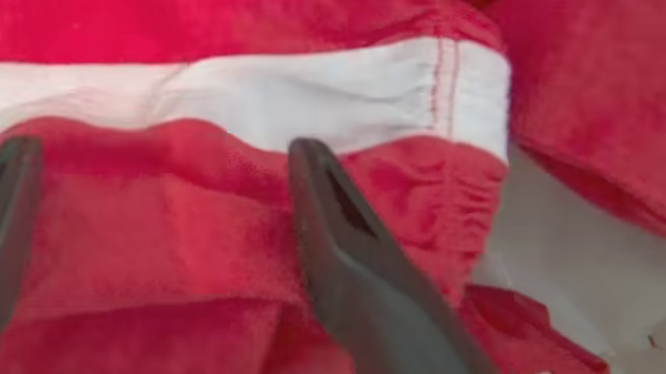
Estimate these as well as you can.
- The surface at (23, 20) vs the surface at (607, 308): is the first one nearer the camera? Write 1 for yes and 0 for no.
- 1
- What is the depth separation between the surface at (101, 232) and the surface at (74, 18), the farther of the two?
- 2.1 centimeters
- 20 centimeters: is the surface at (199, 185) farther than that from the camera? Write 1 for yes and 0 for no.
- 0
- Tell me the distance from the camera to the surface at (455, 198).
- 12.2 centimeters
